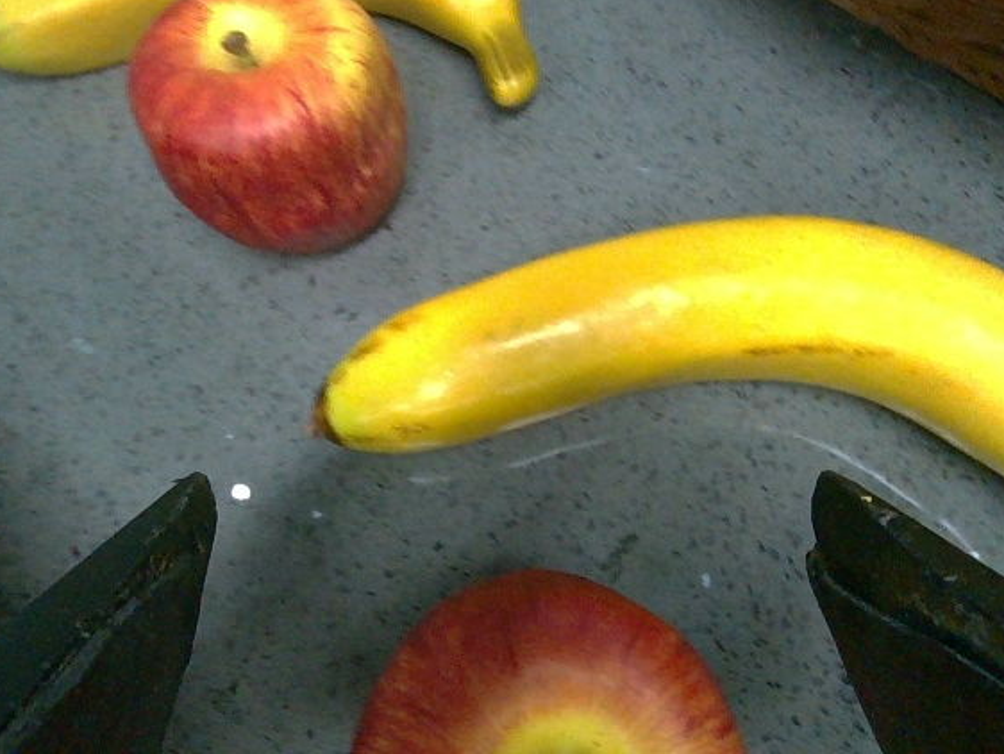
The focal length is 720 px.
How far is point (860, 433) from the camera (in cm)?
18.3
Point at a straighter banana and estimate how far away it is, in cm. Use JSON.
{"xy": [890, 317], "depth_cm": 16.0}
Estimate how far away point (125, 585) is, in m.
0.07
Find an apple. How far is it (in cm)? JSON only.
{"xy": [267, 93], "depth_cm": 16.5}
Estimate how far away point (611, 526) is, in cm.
17.9
